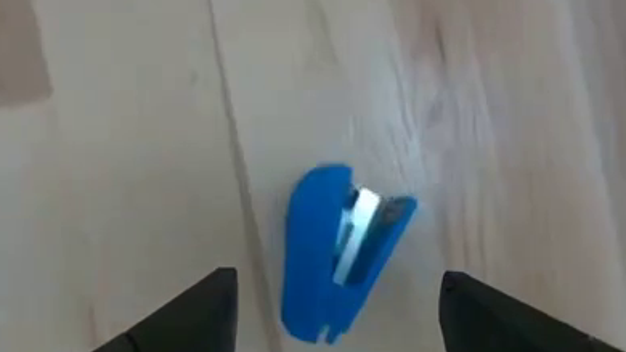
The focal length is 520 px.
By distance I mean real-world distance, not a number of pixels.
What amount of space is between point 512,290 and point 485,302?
4.8 centimetres

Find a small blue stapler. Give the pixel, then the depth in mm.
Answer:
(329, 272), 113 mm

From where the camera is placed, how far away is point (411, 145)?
13.1 cm

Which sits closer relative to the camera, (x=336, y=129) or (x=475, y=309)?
(x=475, y=309)

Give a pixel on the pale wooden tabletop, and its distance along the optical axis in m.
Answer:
[18,151], 0.128 m

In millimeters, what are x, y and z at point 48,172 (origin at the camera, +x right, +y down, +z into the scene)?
(-67, -1, 128)

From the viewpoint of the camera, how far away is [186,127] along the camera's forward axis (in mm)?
130

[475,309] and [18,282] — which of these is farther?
[18,282]

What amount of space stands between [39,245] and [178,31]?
2.53 inches

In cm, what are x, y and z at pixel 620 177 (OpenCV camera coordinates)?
(7.6, 0.1, 13.1)

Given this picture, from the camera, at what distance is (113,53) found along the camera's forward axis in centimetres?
13.0

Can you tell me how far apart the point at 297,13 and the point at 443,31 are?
3.7 cm

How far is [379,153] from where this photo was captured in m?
0.13

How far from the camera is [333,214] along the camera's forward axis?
0.372ft

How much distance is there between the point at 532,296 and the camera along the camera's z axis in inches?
5.09

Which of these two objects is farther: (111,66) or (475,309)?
(111,66)

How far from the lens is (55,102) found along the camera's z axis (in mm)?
129

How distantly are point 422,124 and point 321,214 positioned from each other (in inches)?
1.47

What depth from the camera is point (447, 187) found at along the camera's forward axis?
0.13m
